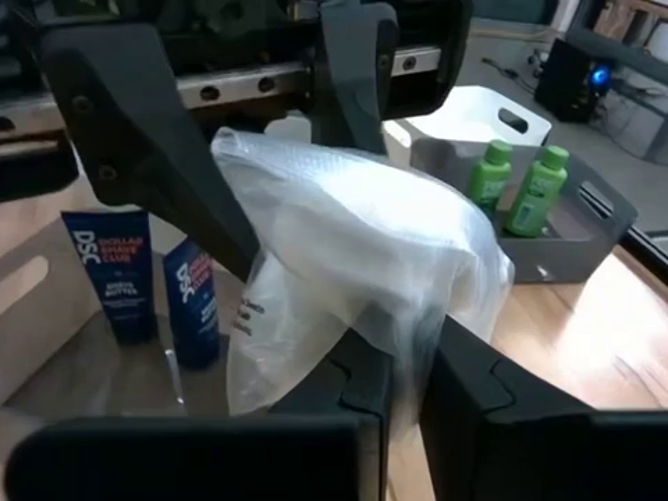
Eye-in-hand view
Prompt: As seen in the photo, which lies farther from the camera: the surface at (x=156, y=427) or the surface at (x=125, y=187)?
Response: In this photo, of the surface at (x=156, y=427) and the surface at (x=125, y=187), the more distant one is the surface at (x=125, y=187).

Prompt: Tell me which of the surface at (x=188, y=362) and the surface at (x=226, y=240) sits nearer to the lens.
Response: Weighing the surface at (x=188, y=362) against the surface at (x=226, y=240) for camera distance, the nearer is the surface at (x=226, y=240).

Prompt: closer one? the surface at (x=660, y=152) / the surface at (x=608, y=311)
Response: Of the surface at (x=660, y=152) and the surface at (x=608, y=311), nearest the camera position is the surface at (x=608, y=311).

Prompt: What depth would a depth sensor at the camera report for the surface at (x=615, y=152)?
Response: The camera is separated from the surface at (x=615, y=152) by 2924 millimeters.

